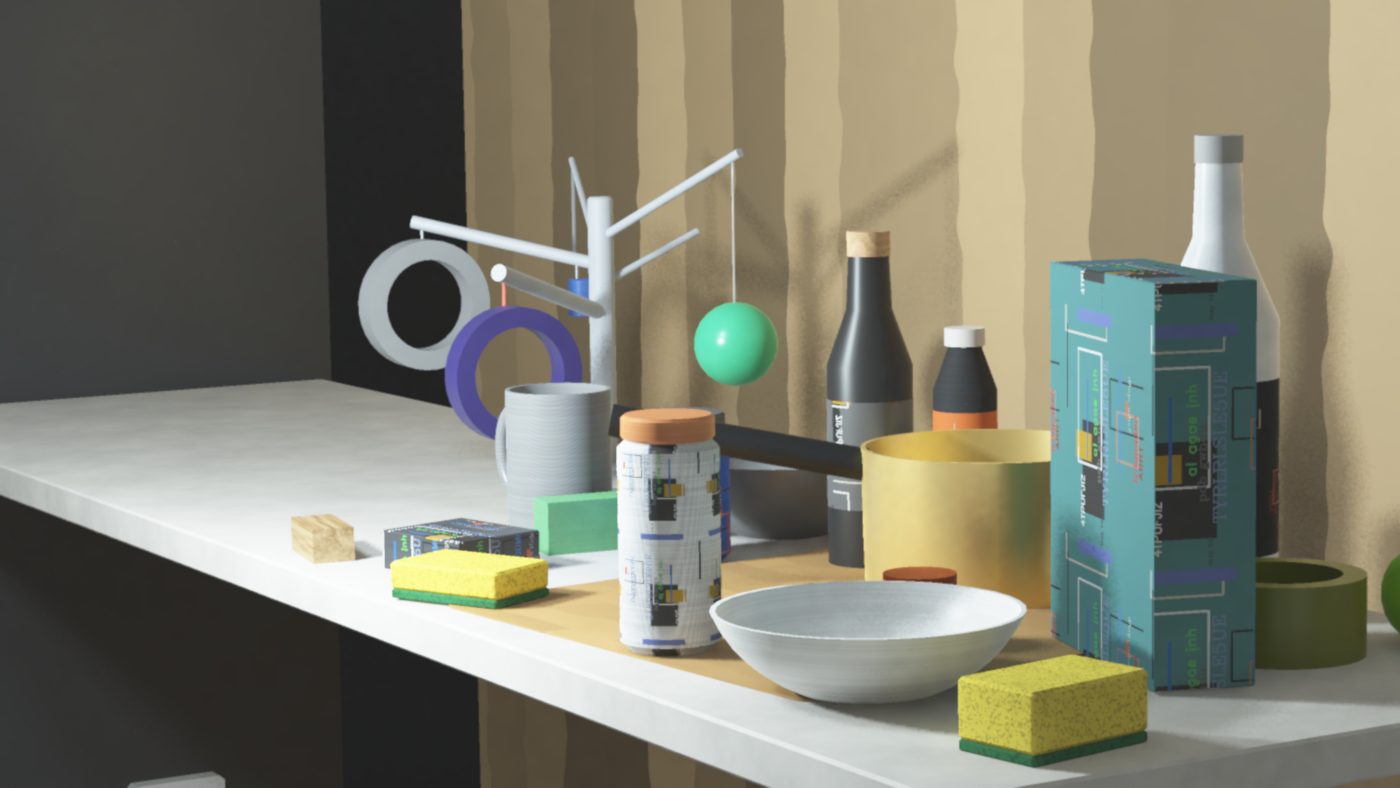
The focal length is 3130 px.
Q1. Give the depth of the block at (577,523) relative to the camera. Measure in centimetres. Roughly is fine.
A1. 225

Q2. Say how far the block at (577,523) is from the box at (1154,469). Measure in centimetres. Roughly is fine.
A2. 62

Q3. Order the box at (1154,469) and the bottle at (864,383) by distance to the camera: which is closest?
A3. box

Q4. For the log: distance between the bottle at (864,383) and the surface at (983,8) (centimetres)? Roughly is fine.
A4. 59

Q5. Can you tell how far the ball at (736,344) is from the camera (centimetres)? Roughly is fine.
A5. 246

